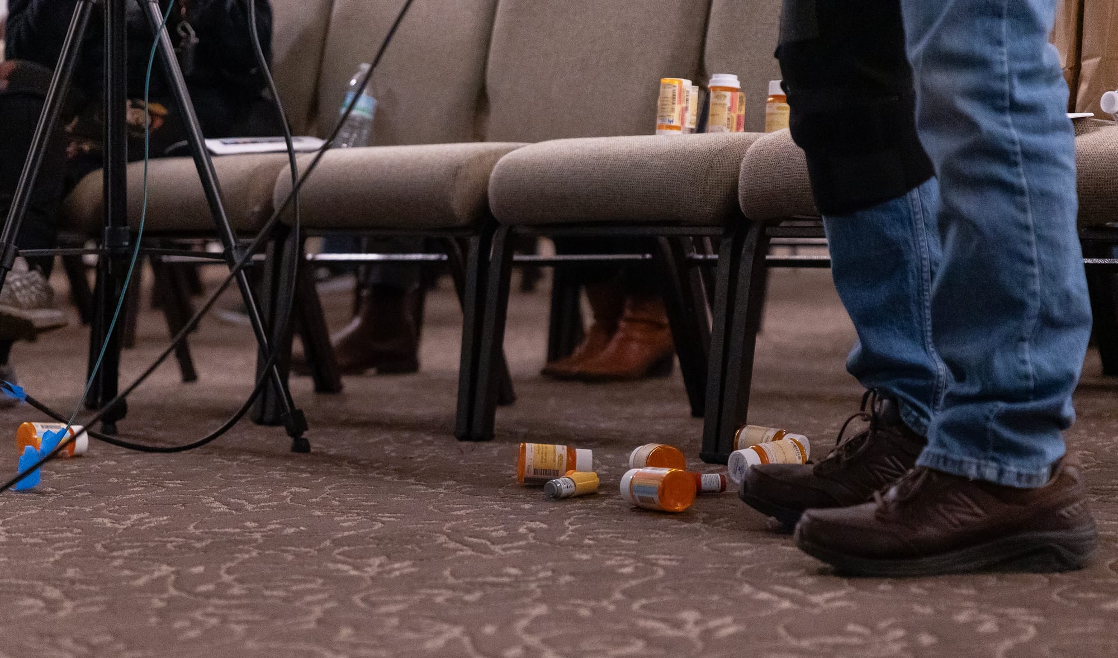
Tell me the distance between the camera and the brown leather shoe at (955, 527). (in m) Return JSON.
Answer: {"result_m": 1.76}
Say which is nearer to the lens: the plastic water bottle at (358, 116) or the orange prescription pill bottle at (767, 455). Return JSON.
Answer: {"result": "orange prescription pill bottle"}
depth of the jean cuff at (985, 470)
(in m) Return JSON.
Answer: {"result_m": 1.76}
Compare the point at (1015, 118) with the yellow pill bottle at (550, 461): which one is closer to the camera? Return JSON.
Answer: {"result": "point at (1015, 118)"}
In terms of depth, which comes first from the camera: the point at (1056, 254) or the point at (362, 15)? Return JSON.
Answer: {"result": "point at (1056, 254)"}
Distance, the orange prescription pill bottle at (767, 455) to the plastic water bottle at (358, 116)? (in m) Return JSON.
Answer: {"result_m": 1.51}
